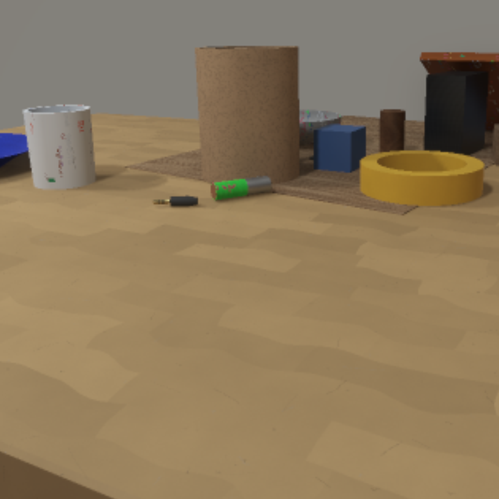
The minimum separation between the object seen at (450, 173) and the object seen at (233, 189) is 7.7 centimetres.
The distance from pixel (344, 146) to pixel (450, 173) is 13.6 centimetres.
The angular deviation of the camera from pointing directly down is 70°.
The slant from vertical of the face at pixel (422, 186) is 0°.
